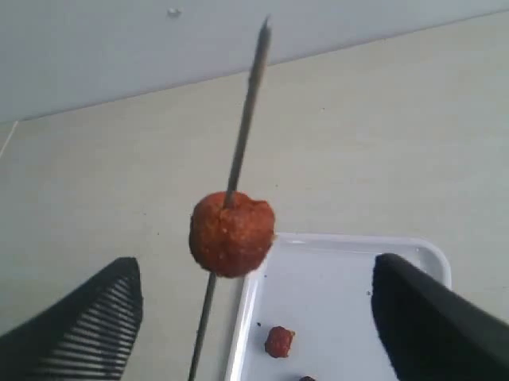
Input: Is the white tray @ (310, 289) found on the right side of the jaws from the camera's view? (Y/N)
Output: Y
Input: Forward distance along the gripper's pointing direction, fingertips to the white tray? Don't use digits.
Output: twenty-two centimetres
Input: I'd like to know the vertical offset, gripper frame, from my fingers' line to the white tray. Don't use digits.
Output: down: seventeen centimetres
